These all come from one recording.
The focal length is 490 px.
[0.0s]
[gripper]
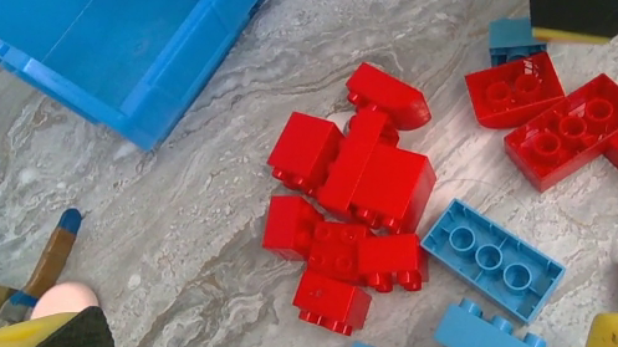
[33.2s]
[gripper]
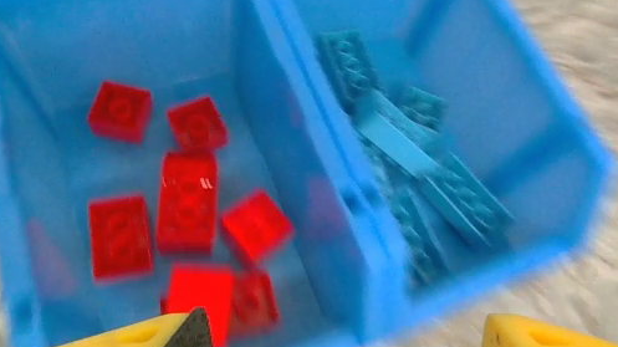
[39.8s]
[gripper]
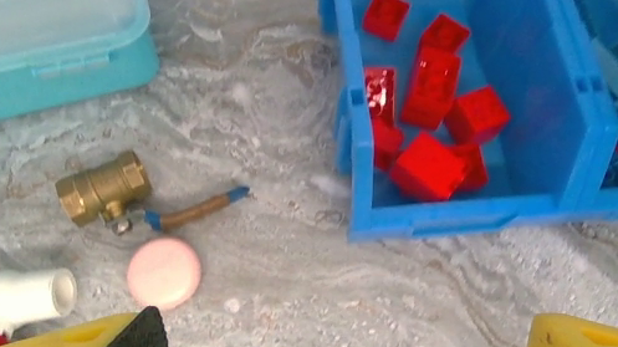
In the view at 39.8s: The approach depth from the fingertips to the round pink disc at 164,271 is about 7.6 inches.
